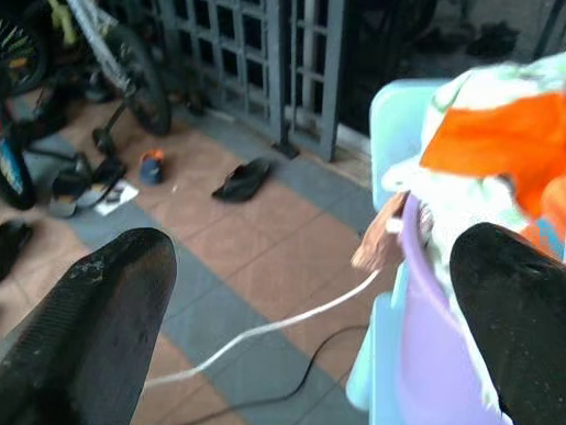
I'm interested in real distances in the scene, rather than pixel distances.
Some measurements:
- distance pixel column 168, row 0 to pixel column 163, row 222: 78.8 centimetres
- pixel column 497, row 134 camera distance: 31.6 centimetres
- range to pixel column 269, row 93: 132.8 centimetres
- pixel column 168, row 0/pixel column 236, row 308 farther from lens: pixel column 168, row 0
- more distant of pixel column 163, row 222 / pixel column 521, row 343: pixel column 163, row 222
